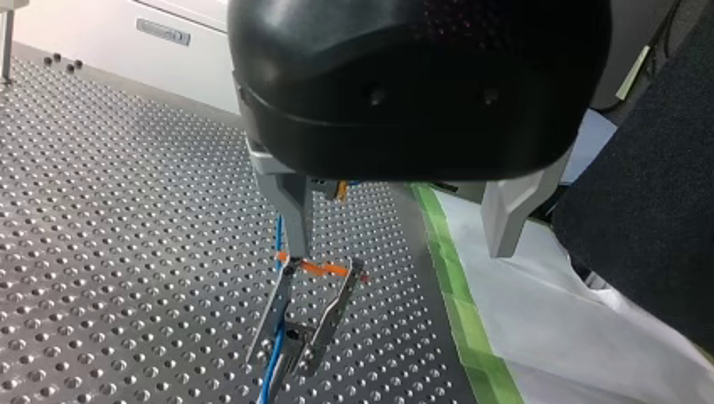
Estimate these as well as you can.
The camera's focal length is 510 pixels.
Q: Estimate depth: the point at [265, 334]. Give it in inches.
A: 8.8 in
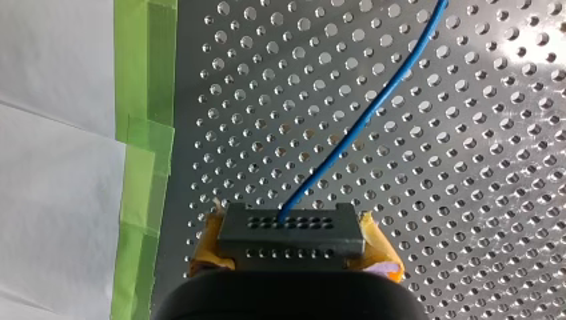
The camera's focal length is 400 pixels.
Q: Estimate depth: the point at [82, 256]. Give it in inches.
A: 16.3 in
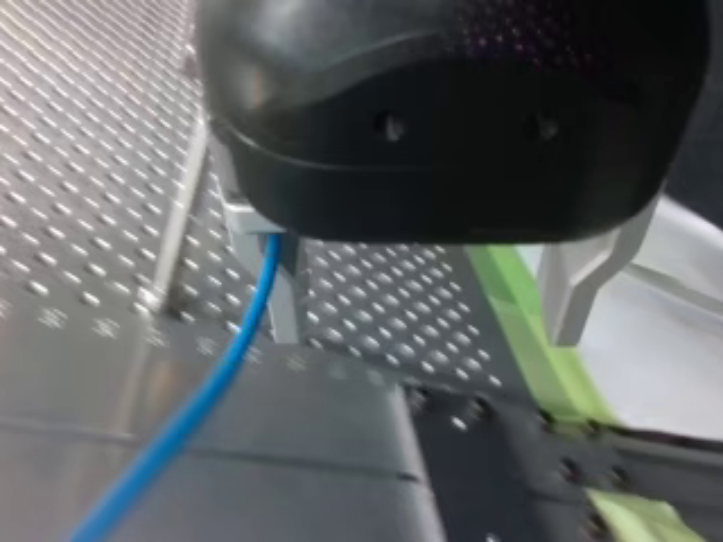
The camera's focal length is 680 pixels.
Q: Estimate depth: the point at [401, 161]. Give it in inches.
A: 3.3 in
